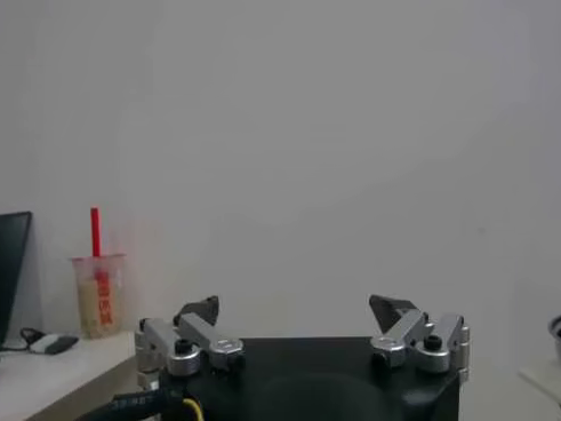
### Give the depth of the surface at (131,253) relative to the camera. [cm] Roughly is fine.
71 cm, roughly.

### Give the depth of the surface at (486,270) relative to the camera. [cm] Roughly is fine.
61 cm, roughly.

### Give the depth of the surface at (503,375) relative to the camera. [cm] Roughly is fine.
60 cm, roughly.

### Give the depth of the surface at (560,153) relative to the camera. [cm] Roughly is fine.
60 cm, roughly.

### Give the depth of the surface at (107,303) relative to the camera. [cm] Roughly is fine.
65 cm, roughly.

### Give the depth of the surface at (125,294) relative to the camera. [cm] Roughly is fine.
70 cm, roughly.

